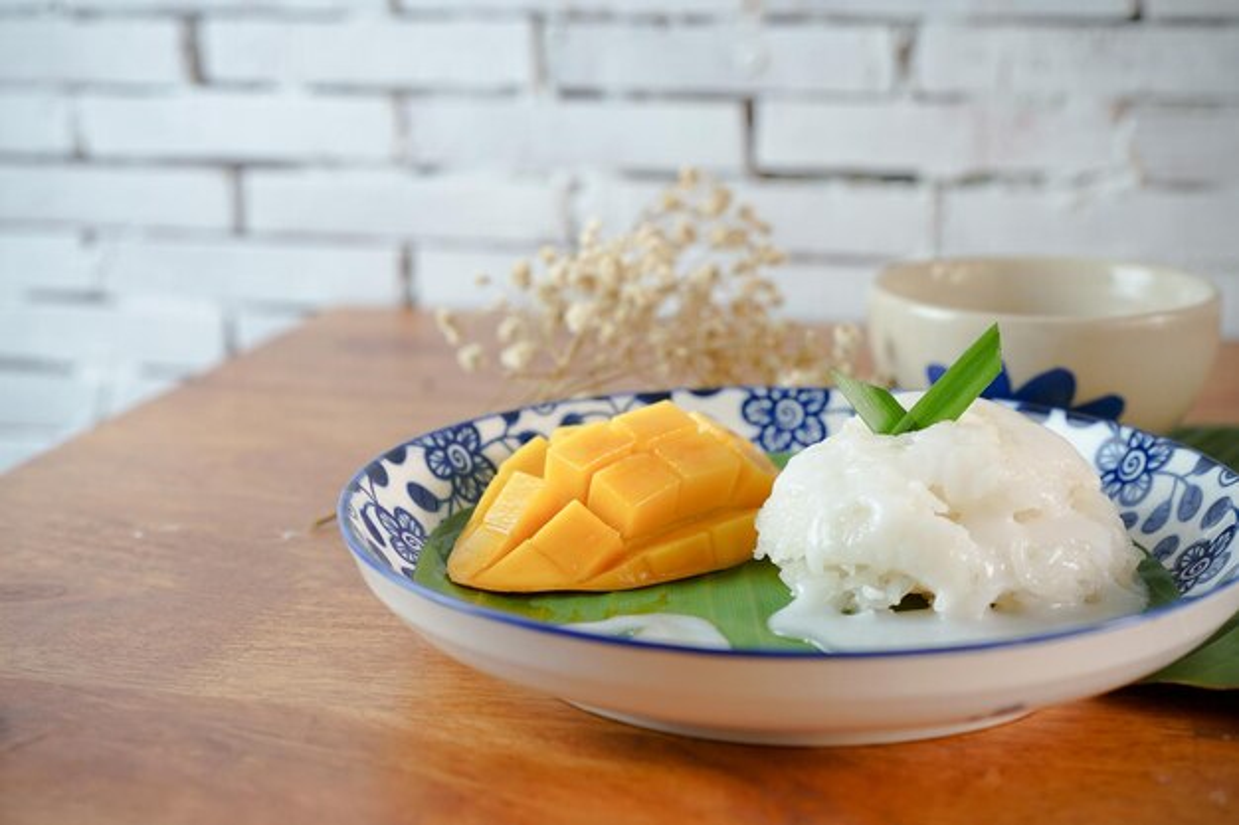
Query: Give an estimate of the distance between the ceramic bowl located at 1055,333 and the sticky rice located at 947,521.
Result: Approx. 5.8 inches.
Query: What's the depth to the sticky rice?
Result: Approx. 21.7 inches.
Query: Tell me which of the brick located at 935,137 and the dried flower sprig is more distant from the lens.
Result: The brick.
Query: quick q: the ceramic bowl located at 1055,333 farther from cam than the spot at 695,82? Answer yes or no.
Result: No.
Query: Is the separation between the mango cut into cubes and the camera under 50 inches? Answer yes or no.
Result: Yes.
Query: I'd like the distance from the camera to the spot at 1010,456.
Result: Approx. 22.4 inches.
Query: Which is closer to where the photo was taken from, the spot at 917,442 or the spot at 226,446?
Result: The spot at 917,442.
